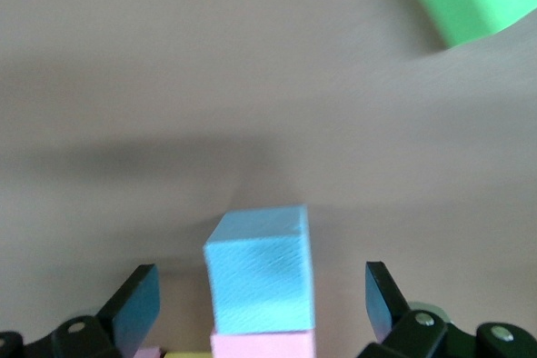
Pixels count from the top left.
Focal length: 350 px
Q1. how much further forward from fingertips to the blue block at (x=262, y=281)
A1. Around 41 millimeters to go.

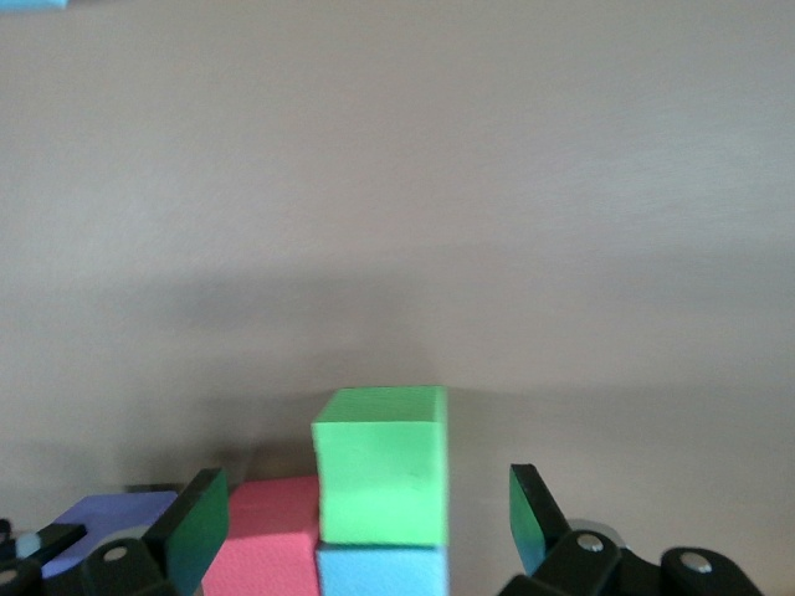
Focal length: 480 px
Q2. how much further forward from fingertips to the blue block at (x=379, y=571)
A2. Around 54 millimeters to go.

